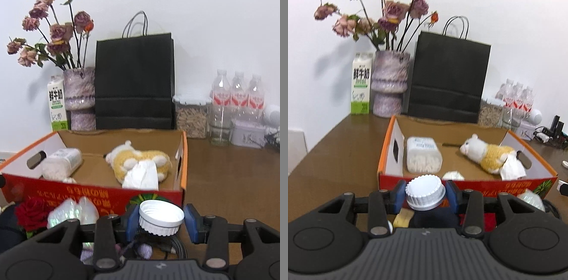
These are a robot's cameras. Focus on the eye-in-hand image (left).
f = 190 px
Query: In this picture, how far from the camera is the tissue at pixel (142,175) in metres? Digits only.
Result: 0.282
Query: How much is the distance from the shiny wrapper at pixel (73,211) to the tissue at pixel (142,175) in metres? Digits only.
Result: 0.130
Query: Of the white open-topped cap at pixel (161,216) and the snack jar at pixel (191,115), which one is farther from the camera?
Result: snack jar
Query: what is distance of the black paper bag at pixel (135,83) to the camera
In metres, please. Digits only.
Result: 0.560
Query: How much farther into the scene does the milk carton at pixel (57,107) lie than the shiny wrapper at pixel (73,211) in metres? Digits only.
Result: 0.501
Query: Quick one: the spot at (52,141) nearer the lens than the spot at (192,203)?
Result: no
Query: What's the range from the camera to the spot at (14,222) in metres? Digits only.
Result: 0.198
